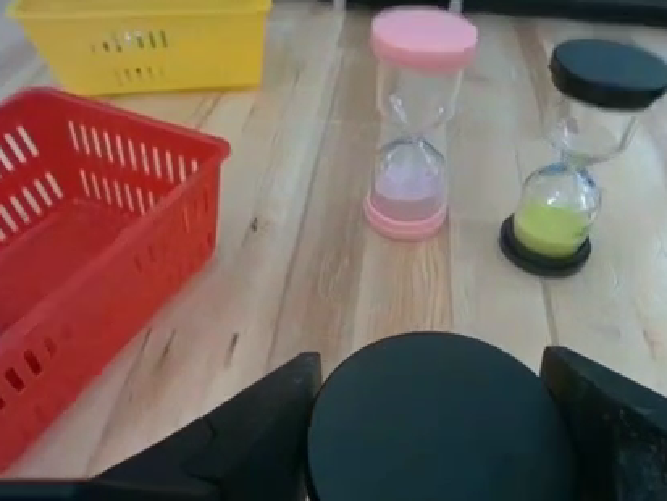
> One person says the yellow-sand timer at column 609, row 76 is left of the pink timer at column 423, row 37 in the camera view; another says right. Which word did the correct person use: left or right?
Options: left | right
right
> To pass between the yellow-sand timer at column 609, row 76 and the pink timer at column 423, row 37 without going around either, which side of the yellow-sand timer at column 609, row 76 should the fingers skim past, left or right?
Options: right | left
left
